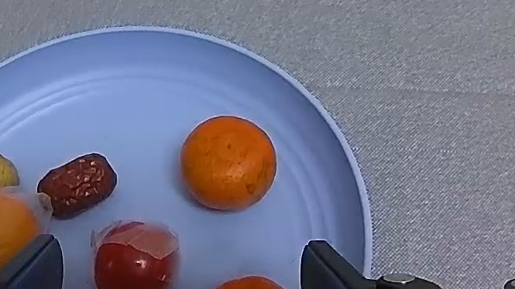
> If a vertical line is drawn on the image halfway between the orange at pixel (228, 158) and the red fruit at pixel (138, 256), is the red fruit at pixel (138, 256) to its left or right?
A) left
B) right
A
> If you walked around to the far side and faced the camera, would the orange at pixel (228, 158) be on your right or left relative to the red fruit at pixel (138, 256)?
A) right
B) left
B
